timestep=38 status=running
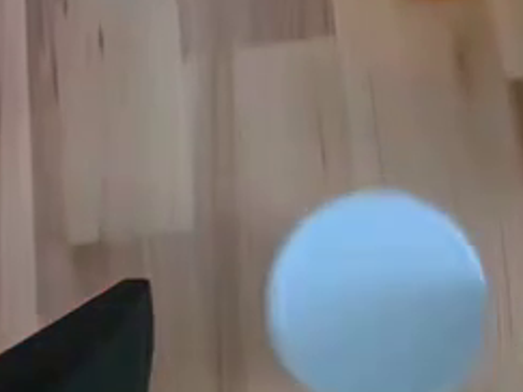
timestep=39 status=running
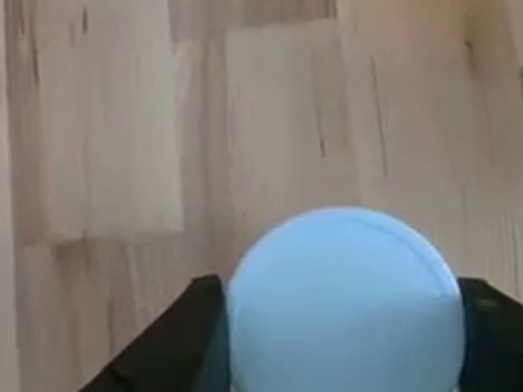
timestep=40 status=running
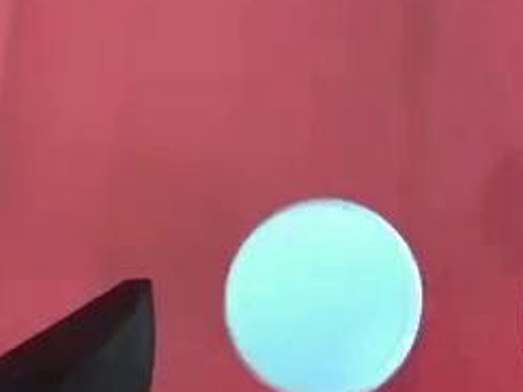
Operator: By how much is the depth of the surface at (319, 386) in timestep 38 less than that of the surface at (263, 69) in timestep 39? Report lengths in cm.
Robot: 7.0 cm
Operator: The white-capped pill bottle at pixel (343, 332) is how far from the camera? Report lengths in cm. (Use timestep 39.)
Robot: 9.8 cm
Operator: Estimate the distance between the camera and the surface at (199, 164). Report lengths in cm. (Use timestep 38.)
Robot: 19.0 cm
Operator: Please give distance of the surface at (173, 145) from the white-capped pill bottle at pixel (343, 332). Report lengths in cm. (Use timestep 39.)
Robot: 9.3 cm
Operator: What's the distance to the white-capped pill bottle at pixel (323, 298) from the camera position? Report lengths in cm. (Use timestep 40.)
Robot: 12.7 cm
